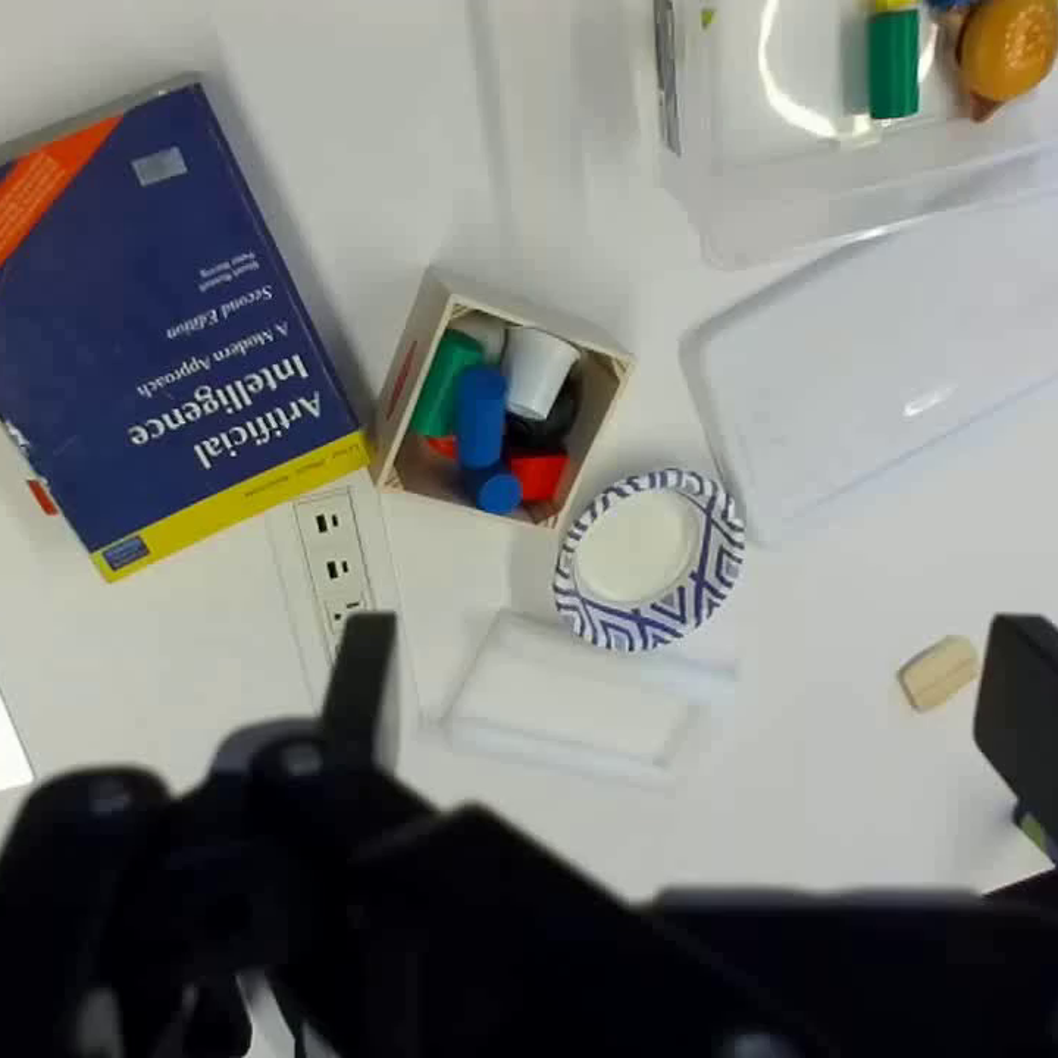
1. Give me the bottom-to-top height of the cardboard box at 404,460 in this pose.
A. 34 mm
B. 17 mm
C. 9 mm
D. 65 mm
D. 65 mm
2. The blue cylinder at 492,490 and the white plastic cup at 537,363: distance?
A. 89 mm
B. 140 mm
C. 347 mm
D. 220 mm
A. 89 mm
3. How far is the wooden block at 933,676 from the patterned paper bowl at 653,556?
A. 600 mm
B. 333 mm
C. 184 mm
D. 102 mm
B. 333 mm
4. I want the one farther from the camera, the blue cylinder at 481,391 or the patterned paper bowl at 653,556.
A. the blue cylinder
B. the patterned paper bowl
B. the patterned paper bowl
